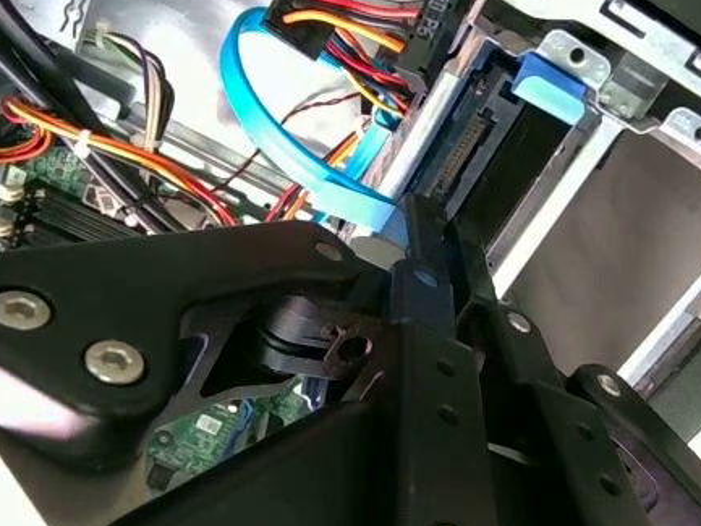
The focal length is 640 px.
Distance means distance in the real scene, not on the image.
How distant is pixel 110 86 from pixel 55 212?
0.221 feet

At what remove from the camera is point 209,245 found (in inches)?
3.93

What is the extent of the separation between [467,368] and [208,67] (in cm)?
25.1

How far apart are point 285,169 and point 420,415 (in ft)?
0.277

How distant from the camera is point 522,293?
31.3 cm

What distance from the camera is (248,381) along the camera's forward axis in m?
0.112

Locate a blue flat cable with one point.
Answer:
(287, 139)

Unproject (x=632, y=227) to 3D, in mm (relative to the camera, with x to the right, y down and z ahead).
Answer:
(106, -13, 236)

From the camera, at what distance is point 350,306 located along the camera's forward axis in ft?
0.372

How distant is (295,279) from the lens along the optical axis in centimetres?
10.3

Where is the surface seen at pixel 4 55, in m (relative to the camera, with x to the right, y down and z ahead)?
(-0.105, -0.063, 0.200)

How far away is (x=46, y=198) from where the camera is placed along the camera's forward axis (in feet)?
1.035

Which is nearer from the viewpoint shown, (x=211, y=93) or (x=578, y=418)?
(x=578, y=418)

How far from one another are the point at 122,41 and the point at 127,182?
0.062 meters

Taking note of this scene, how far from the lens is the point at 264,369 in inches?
4.48

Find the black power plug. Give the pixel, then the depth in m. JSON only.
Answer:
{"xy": [437, 21], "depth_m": 0.117}

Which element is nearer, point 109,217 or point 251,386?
point 251,386

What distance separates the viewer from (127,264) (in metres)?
0.088

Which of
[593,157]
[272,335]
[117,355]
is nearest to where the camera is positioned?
[117,355]
